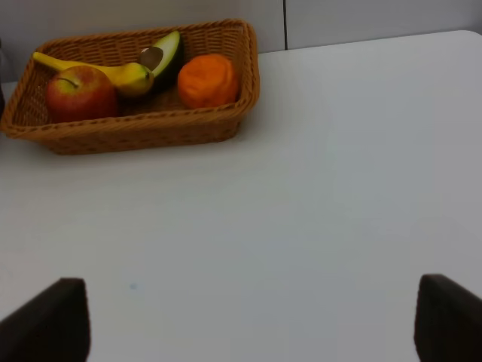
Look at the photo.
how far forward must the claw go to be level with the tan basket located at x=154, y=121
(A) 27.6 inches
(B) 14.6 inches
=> (B) 14.6 inches
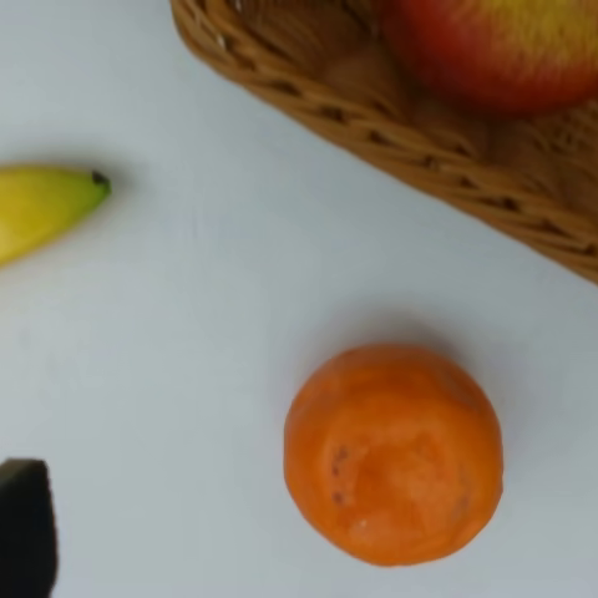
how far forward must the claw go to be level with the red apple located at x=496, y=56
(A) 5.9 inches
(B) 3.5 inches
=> (B) 3.5 inches
